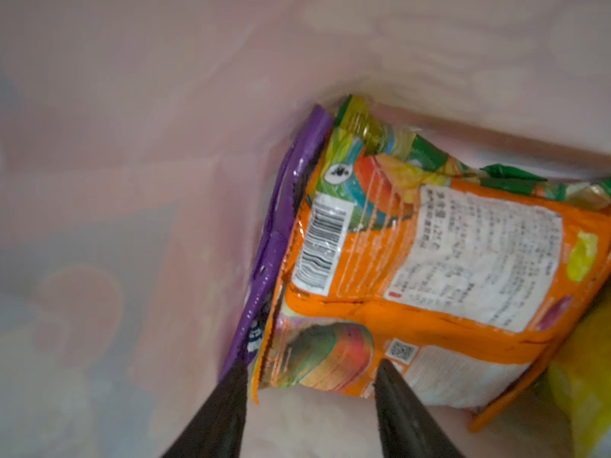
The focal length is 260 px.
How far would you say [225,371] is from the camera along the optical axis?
0.144 m

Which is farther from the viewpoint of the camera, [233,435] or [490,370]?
[490,370]

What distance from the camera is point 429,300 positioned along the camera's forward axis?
0.100 m

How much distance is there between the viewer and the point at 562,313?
102mm

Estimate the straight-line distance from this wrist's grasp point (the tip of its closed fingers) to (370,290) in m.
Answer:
0.036

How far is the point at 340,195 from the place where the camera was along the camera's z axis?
8.8cm

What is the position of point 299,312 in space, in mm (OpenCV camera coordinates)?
(-2, 32, 104)

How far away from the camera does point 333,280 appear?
3.74 inches

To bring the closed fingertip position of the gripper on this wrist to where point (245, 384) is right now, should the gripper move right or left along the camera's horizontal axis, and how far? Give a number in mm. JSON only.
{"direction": "left", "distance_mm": 25}

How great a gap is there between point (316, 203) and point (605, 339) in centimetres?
12.4

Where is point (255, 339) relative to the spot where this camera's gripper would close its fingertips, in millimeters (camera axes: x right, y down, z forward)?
(-28, 3, 37)

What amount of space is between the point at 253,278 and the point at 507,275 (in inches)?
4.17

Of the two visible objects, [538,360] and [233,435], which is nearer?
[233,435]

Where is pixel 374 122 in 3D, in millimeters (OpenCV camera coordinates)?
(29, -42, 108)

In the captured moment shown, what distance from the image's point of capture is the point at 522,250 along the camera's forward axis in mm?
93

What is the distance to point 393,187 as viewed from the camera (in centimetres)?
9.0

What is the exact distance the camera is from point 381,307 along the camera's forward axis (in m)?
0.106

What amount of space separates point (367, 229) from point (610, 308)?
0.348ft

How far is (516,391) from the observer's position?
13.0cm

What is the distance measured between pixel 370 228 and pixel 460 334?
64 mm

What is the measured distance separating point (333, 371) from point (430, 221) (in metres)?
0.086

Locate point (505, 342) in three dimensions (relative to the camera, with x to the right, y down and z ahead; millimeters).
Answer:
(85, 45, 107)

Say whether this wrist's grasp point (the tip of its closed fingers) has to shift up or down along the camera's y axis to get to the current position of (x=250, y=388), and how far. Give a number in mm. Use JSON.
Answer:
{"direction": "down", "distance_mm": 28}

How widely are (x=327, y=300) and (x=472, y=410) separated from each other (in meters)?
0.123

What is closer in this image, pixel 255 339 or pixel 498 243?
pixel 498 243
